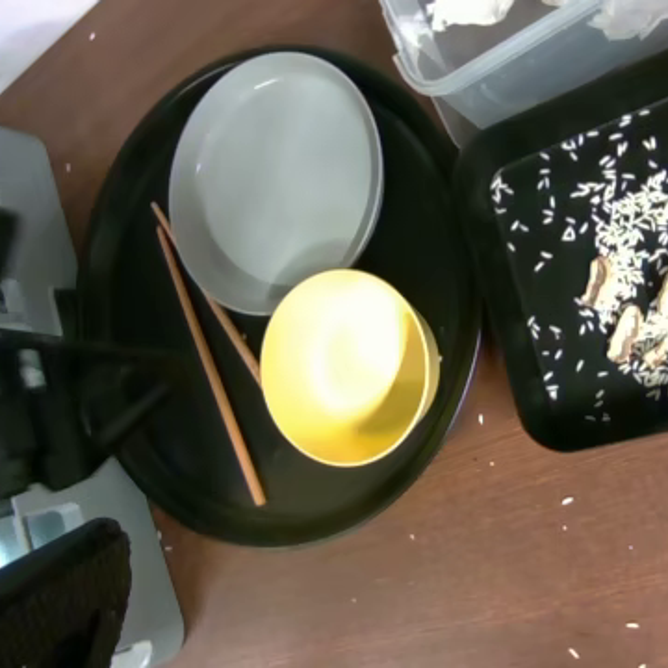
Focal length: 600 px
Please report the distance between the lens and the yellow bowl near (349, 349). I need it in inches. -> about 16.3 inches
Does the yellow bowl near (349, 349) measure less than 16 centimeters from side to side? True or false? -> true
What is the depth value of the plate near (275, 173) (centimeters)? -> about 44.9 centimeters
